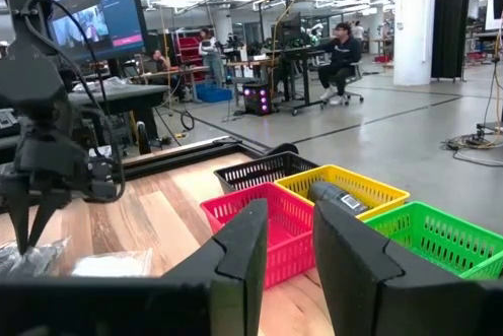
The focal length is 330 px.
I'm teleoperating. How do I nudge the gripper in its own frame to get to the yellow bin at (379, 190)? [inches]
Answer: Right: 6.0 in / down: 5.8 in / forward: 12.1 in
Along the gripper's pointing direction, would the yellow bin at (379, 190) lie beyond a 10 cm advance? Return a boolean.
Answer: True
